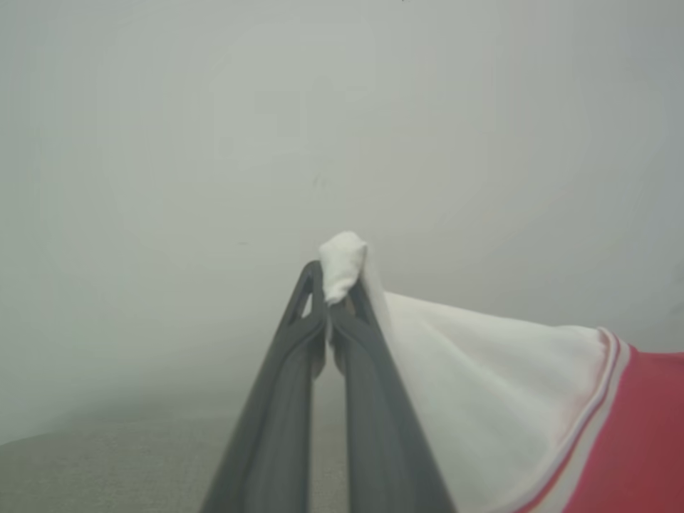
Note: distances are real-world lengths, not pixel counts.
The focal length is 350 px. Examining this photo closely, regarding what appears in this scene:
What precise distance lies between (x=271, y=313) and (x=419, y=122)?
0.359m

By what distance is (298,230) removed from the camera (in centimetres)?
51.1

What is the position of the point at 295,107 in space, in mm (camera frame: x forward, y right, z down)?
(447, -60, -193)

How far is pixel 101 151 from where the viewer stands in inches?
17.64

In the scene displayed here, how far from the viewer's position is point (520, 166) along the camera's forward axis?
1.646 feet

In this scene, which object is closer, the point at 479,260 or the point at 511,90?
the point at 511,90

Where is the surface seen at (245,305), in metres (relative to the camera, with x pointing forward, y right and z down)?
(0.552, -0.151, 0.076)

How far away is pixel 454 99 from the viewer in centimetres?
45.9

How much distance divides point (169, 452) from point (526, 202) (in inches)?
22.09

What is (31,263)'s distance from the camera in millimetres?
497

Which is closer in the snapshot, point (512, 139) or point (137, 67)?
point (137, 67)

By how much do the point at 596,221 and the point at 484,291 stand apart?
20.7cm

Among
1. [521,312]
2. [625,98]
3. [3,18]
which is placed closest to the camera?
[3,18]

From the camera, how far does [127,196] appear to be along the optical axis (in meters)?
0.474

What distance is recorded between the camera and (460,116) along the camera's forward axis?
0.468 metres

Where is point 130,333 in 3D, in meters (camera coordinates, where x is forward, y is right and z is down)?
(0.557, -0.335, 0.122)

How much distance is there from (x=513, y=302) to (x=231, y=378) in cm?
49.7

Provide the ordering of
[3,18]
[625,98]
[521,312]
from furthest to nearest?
[521,312] > [625,98] > [3,18]

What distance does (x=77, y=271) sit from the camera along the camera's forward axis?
50.9cm

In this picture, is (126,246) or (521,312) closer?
(126,246)

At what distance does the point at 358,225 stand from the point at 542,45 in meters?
0.342

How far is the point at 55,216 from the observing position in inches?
18.74

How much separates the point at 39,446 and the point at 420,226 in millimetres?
525
